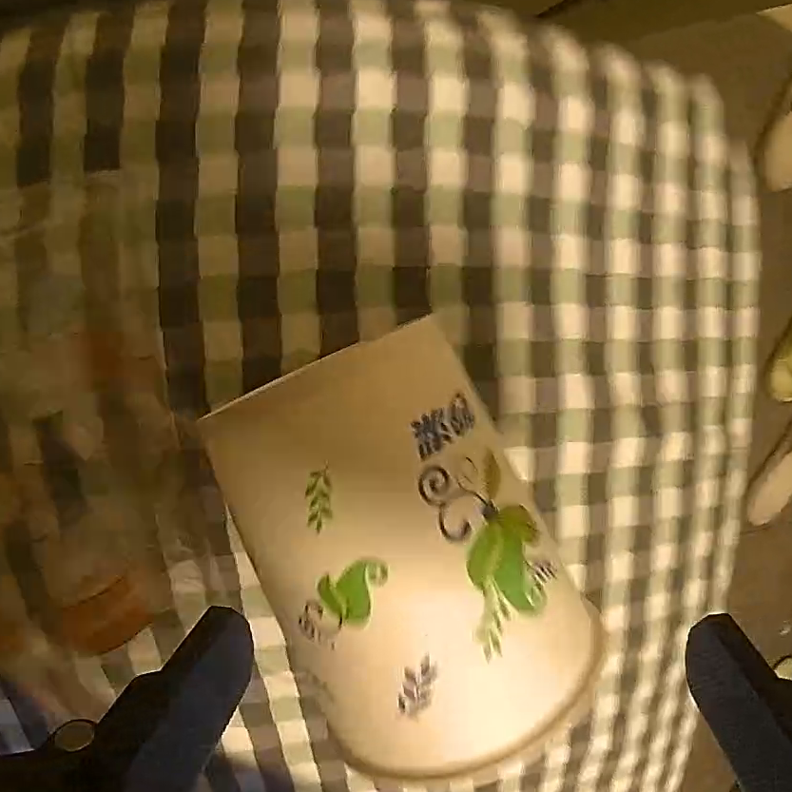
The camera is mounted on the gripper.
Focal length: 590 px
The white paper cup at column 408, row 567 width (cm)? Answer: 5 cm.
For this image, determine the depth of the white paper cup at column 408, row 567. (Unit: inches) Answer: 3 in.
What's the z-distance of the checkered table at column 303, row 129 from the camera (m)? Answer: 0.11 m.
